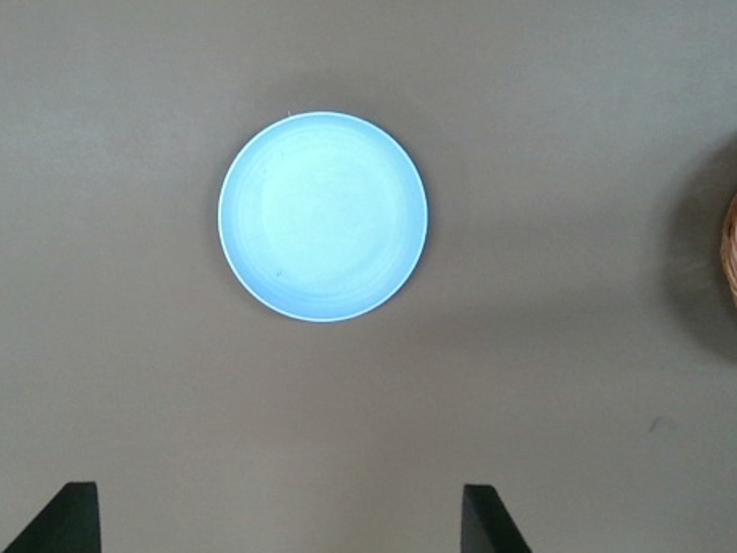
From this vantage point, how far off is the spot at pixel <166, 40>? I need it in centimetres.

57.2 centimetres

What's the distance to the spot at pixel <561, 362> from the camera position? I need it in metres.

0.654 metres

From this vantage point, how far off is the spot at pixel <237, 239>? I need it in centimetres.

59.4 centimetres

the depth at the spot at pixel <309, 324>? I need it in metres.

0.628 metres

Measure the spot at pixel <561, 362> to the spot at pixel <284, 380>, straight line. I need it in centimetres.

28.8 centimetres

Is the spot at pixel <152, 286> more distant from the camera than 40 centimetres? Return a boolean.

true

